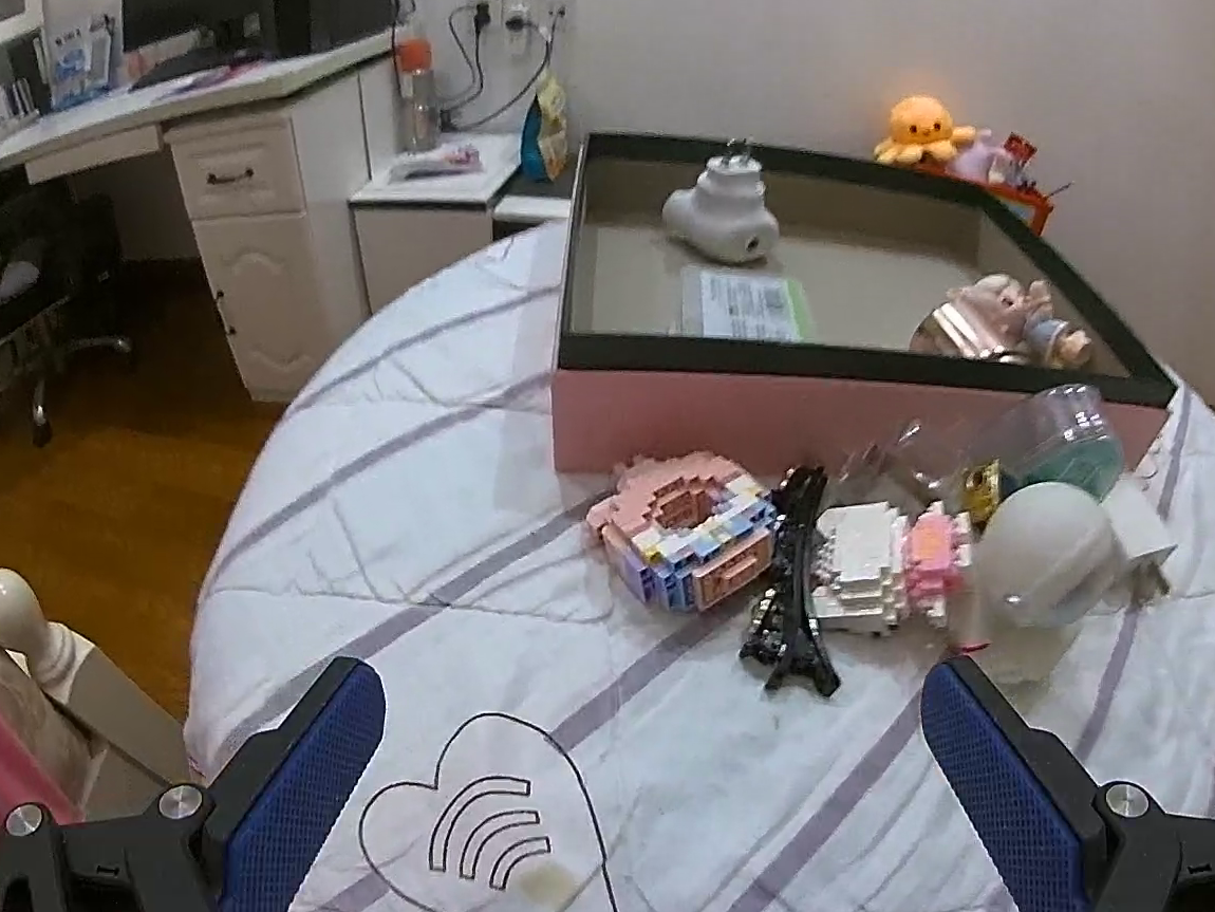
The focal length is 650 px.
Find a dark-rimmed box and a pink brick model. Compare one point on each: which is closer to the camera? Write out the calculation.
Dark-rimmed box: pixel (876, 244), depth ≈ 40.4 cm
Pink brick model: pixel (683, 529), depth ≈ 19.4 cm
Compare the depths: 19.4 < 40.4
Closer to the camera: pink brick model
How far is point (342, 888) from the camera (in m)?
0.129
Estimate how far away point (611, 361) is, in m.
0.211
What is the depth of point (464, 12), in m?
1.132
